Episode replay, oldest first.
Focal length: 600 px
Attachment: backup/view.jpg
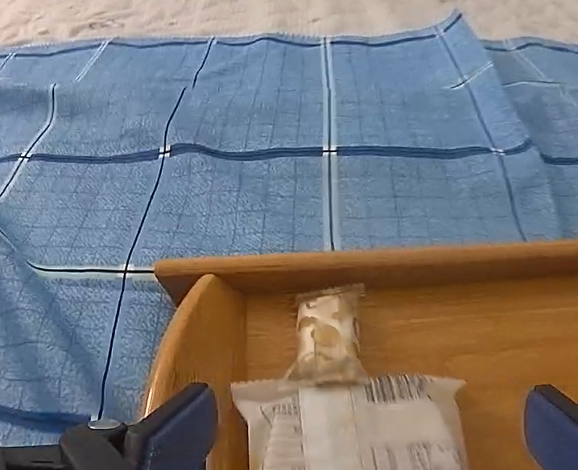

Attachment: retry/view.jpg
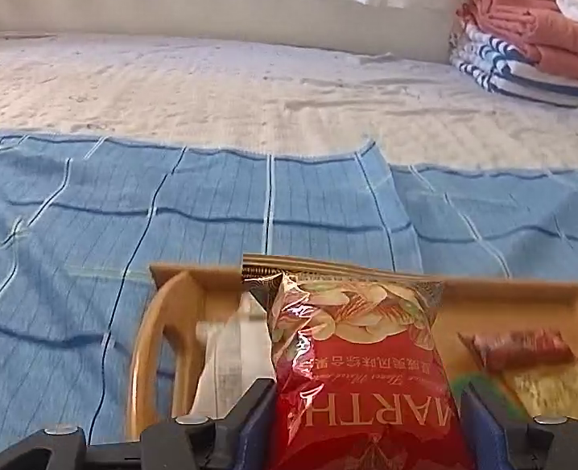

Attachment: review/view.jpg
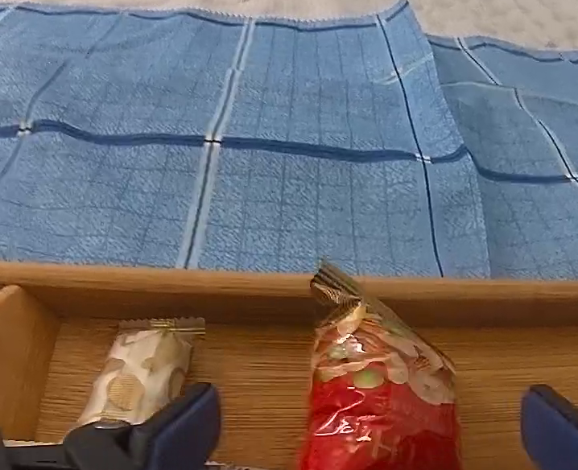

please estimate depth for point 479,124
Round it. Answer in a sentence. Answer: The depth at point 479,124 is 14 in.
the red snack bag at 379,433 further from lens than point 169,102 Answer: no
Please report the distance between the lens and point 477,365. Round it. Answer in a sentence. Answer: Point 477,365 sits 8 in from the camera.
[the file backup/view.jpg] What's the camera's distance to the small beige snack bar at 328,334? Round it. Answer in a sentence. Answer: The distance between the lens and the small beige snack bar at 328,334 is 9 in.
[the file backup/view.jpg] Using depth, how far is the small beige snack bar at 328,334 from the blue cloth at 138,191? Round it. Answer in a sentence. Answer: The straight-line distance between the small beige snack bar at 328,334 and the blue cloth at 138,191 is 7 in.
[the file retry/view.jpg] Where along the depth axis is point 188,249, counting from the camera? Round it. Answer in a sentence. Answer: The camera sees point 188,249 at a depth of 19 in.
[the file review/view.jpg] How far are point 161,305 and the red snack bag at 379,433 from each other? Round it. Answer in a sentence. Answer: The Euclidean distance from point 161,305 to the red snack bag at 379,433 measures 4 in.
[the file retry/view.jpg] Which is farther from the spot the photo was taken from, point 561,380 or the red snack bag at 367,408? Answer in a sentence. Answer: Between point 561,380 and the red snack bag at 367,408, the one lying at greater depth is point 561,380.
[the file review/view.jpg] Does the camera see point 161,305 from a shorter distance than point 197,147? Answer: yes
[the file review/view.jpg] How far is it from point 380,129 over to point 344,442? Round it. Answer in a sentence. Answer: A string stretched from point 380,129 to point 344,442 would measure 9 in.
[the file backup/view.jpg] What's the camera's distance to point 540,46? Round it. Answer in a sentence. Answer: The distance between the lens and point 540,46 is 21 in.
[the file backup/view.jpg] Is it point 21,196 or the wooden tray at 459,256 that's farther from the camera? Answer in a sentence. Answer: Of point 21,196 and the wooden tray at 459,256, the one farther from the camera is point 21,196.
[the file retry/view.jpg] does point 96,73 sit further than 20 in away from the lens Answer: yes
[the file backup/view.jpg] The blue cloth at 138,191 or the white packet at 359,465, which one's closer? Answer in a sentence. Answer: Comparing the white packet at 359,465 and the blue cloth at 138,191, the smaller distance from the camera belongs to the white packet.
